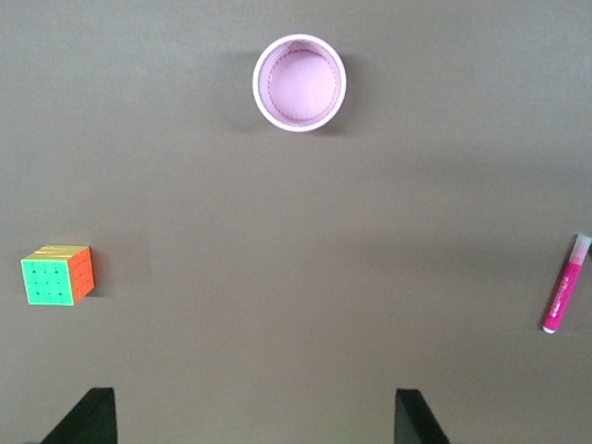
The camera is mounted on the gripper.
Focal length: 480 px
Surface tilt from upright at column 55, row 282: 89 degrees
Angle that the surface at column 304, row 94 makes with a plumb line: 88 degrees
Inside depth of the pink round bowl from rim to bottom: 9.1 cm
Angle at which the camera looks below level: 75 degrees
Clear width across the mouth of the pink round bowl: 8.1 cm
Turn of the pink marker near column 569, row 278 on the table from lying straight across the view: 78 degrees
